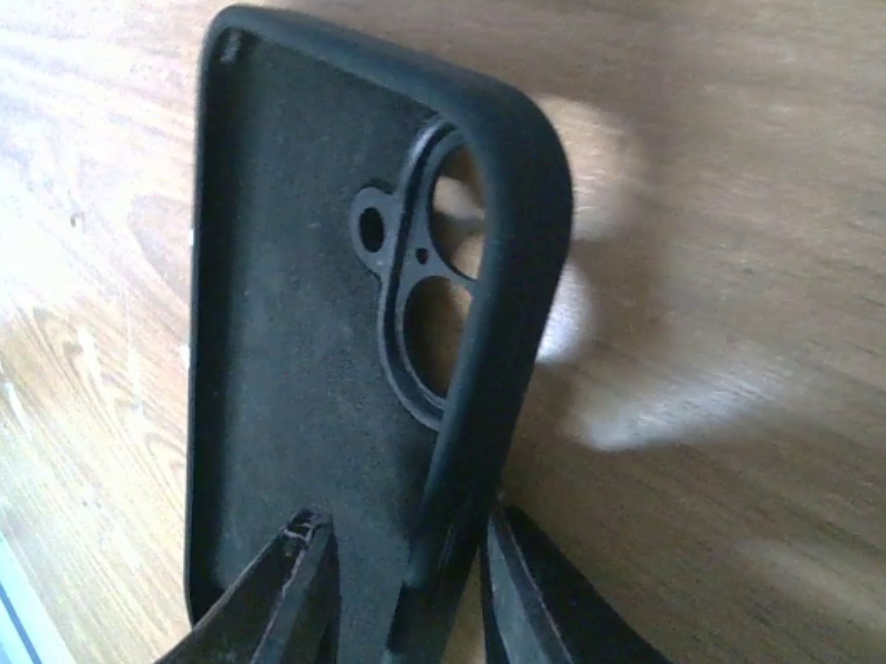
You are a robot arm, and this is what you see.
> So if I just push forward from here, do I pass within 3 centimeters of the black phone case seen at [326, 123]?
No.
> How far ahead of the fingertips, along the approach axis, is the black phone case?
3.1 centimeters or so.
